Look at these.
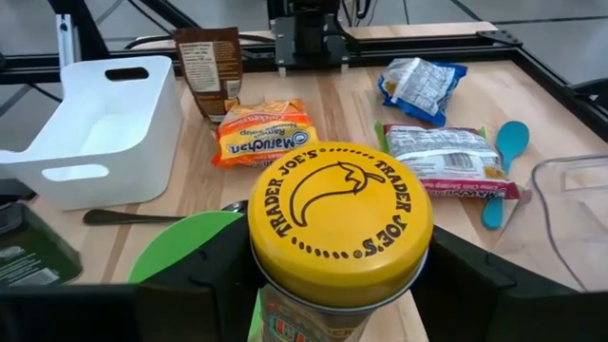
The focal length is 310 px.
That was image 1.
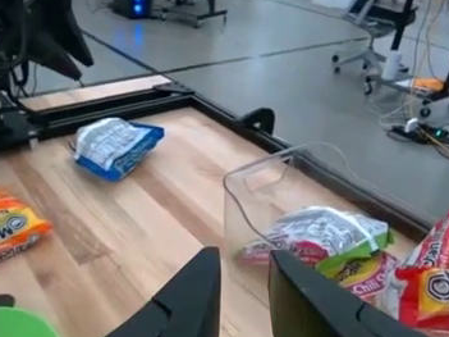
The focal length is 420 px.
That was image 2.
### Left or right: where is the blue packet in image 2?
Left.

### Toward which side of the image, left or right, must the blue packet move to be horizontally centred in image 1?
Left.

